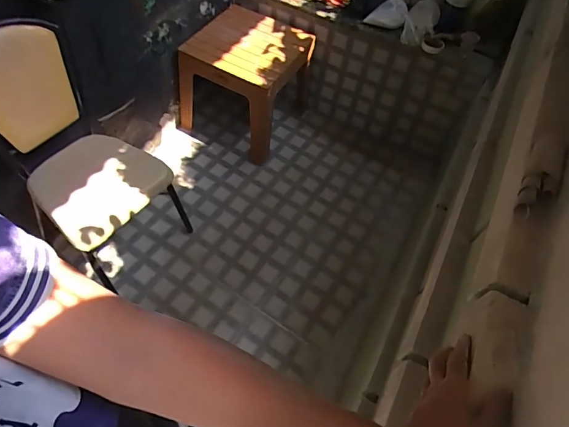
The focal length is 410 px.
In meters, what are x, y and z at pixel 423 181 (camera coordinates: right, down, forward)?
(0.606, -0.139, 1.798)

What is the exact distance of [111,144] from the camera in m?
1.252

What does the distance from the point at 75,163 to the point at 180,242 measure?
0.554 metres

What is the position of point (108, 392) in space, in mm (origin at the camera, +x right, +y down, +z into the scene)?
(-143, 145, 327)

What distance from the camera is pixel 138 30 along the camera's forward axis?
137.1 centimetres

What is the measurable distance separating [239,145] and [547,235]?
1.569 metres

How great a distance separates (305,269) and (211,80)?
848 millimetres

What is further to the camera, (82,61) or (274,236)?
(274,236)

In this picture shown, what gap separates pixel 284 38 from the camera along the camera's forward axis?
1629mm

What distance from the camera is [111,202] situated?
3.789 ft

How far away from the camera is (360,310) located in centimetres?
157.0

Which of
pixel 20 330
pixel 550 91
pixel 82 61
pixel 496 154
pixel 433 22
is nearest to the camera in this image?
pixel 20 330

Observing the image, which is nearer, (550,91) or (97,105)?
(550,91)

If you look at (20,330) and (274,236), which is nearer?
(20,330)

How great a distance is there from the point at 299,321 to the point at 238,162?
763 millimetres

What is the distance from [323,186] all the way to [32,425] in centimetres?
157.8

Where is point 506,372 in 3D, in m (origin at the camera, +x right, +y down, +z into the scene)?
(0.227, 0.162, 0.429)

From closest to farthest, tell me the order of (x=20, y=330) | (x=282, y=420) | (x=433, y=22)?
(x=20, y=330) < (x=282, y=420) < (x=433, y=22)

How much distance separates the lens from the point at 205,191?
177.4 cm

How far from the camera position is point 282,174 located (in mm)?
1872

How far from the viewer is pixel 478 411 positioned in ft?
1.283

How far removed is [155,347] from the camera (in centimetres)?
32.5

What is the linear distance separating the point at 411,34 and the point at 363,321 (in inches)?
43.89
